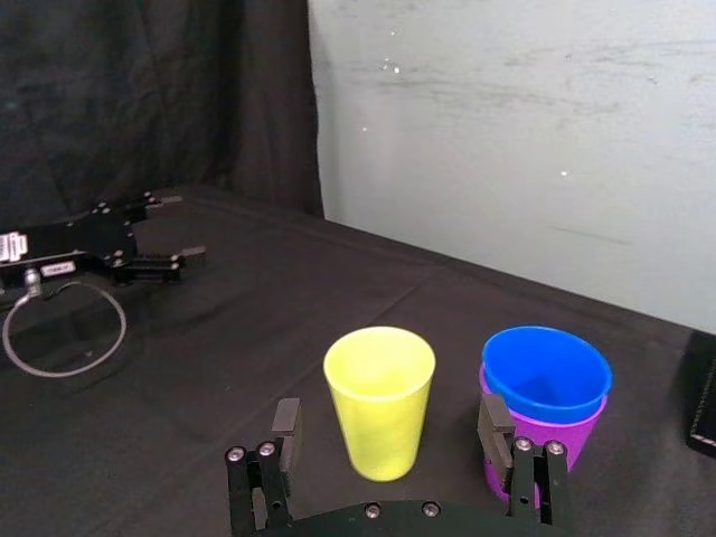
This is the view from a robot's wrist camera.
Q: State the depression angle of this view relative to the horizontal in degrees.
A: 29
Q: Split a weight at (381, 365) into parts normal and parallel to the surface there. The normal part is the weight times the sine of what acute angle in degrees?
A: 8
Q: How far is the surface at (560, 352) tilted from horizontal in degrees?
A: 84
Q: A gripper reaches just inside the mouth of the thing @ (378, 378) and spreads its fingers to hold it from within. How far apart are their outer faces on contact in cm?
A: 6
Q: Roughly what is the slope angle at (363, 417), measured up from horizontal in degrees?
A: 81
